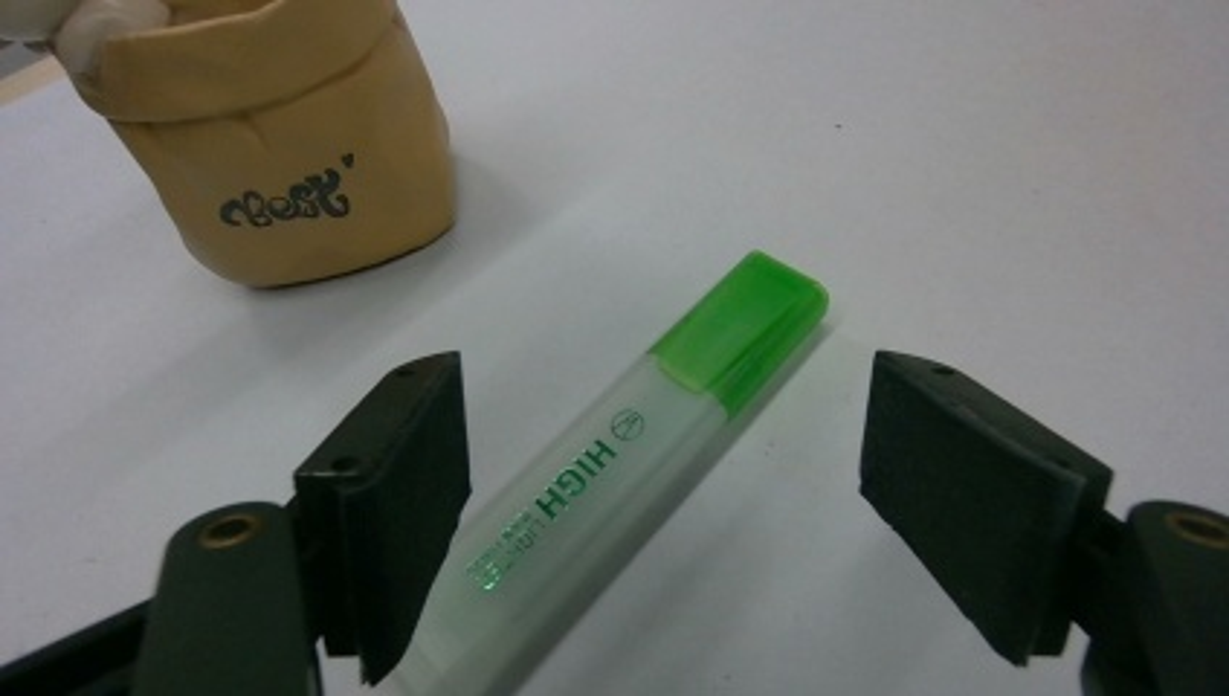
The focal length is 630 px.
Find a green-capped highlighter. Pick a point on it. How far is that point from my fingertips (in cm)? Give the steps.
Where the fingertips would meet: at (668, 390), depth ~ 11.4 cm
Green-capped highlighter: at (540, 549), depth ~ 12.8 cm
Ahead = object depth - fingertip depth = 12.8 - 11.4 = 1.4 cm
Right of the fingertips ~ -2.5 cm
Down from the fingertips ~ 3.4 cm
Straight-line distance = sqrt(ahead**2 + right**2 + down**2) = sqrt(1.4**2 + (-2.5)**2 + 3.4**2) = 4.4 cm
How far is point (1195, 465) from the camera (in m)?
0.130
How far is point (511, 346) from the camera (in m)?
0.170
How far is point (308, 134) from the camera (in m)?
0.149
